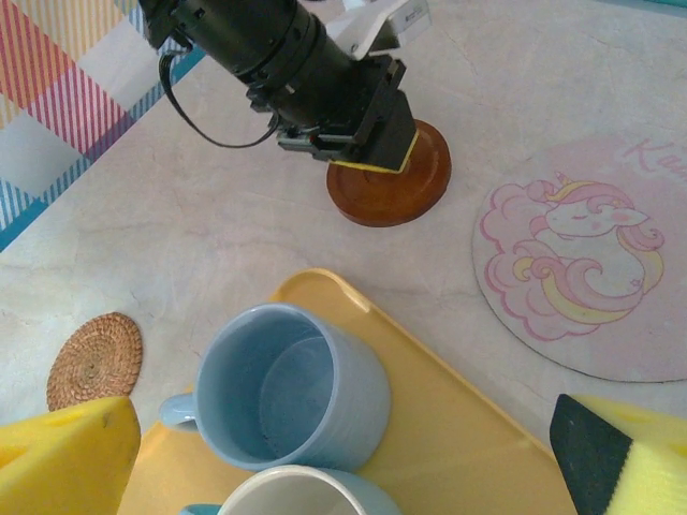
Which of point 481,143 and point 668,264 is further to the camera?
point 481,143

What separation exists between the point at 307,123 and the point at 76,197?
0.401 meters

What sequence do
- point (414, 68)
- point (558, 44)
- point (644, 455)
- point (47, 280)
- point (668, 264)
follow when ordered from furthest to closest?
point (47, 280), point (414, 68), point (558, 44), point (668, 264), point (644, 455)

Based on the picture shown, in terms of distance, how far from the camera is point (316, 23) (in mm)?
244

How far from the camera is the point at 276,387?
31.1 cm

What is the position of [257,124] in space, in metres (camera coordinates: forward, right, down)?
(0.467, -0.090, -0.149)

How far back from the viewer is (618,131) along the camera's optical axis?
316mm

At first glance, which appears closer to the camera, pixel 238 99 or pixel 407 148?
pixel 407 148

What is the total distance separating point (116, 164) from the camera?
0.529m

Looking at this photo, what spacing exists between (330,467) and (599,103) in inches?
13.19

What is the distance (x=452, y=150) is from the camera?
36.1 cm

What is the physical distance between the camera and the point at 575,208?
0.301 metres

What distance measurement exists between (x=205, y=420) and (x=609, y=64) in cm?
40.5

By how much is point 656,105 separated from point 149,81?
0.602 m

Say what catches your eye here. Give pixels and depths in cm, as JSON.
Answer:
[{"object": "blue cup", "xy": [284, 392], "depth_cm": 30.9}, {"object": "unicorn coaster", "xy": [585, 258], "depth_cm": 28.3}]

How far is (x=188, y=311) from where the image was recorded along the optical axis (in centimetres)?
38.3

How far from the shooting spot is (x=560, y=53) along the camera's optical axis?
367 millimetres

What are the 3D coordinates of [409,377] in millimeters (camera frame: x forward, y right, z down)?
(286, 48, 80)
